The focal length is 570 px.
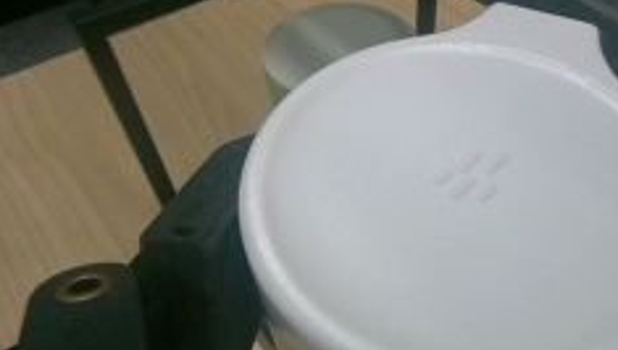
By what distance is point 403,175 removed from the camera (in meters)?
0.076

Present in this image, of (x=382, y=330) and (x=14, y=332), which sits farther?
(x=14, y=332)

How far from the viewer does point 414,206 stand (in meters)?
0.073

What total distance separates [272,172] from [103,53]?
0.753 feet

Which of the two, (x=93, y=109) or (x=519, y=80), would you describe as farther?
(x=93, y=109)

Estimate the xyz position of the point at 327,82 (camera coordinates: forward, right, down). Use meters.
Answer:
(0.088, 0.003, -0.014)

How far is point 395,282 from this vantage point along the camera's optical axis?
6.6cm

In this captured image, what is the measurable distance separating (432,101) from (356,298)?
3.4 cm

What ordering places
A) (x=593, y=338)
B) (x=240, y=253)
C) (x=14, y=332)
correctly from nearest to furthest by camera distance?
(x=593, y=338) < (x=240, y=253) < (x=14, y=332)

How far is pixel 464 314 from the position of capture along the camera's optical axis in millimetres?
63

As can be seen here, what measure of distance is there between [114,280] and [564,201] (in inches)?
2.21

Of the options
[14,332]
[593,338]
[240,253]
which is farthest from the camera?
[14,332]

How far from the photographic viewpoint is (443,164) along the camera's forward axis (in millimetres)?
77

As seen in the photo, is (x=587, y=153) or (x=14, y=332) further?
(x=14, y=332)

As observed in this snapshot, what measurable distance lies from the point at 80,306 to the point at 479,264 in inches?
1.78

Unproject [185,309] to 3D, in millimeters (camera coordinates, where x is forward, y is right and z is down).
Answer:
(73, -14, 16)

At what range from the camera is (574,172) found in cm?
7.4

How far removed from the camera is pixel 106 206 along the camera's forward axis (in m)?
0.392

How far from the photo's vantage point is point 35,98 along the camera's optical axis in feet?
1.563

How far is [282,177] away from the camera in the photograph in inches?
3.03

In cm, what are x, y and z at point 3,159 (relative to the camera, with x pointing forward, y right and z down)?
(43.3, -20.8, -1.2)
